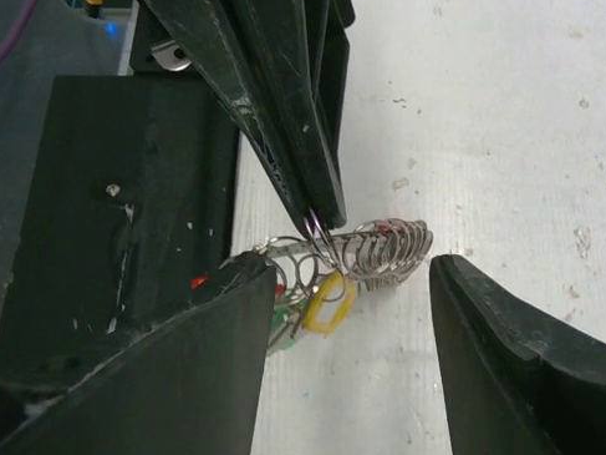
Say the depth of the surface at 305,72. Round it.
15 centimeters

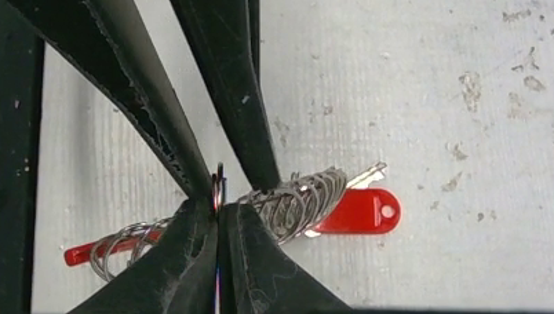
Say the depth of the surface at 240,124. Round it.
14 centimeters

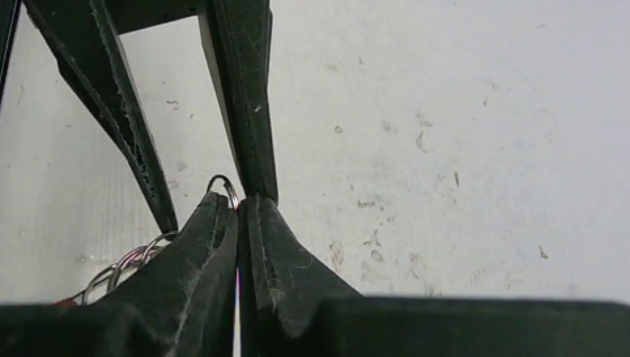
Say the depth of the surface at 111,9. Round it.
14 centimeters

